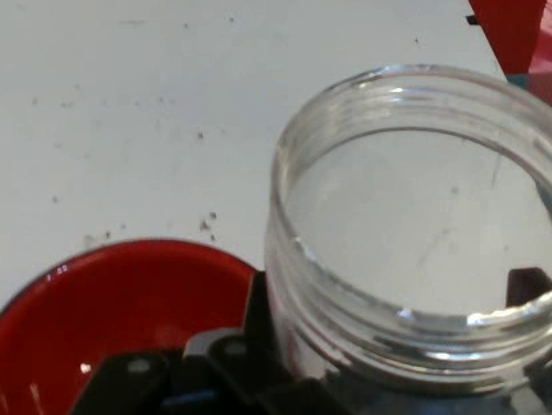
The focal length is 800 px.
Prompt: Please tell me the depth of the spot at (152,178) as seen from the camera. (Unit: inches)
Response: Close to 21.7 in.

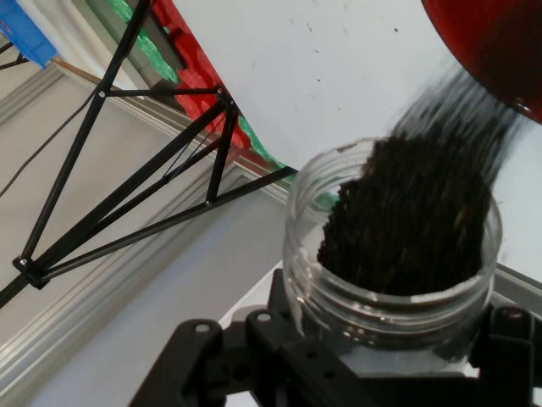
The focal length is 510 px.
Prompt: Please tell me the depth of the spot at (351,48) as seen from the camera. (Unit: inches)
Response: Close to 16.6 in.

